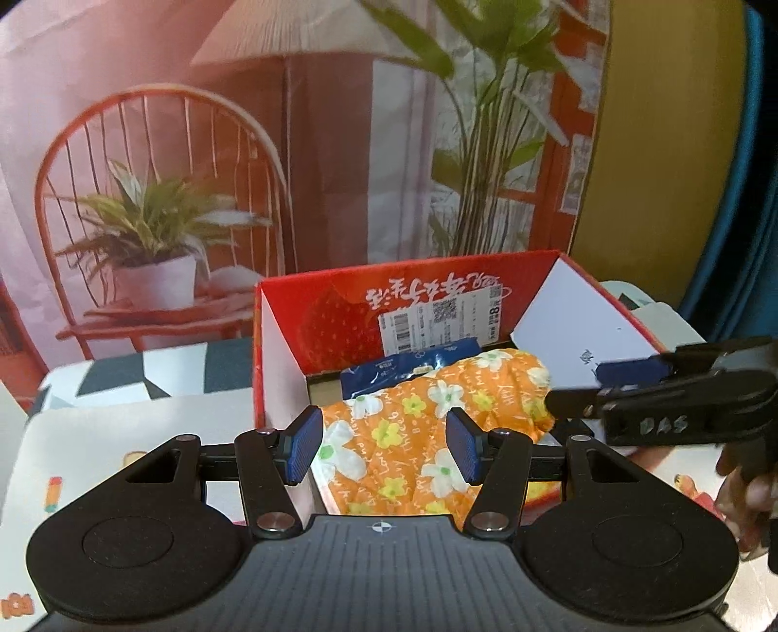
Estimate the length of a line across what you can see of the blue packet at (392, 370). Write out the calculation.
True size ≈ 13.2 cm
Opposite edges: (340, 386), (478, 344)
Apparent size = sqrt((478 - 340)^2 + (386 - 344)^2) = 144 px
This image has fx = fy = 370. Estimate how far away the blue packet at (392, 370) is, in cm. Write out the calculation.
Depth = focal length * true size / apparent size = 370 * 13.2 / 144 = 33.9 cm
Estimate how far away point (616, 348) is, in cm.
26.7
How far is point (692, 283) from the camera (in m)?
0.515
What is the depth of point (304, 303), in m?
0.297
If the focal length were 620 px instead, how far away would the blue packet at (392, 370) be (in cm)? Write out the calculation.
Depth = focal length * true size / apparent size = 620 * 13.2 / 144 = 56.8 cm
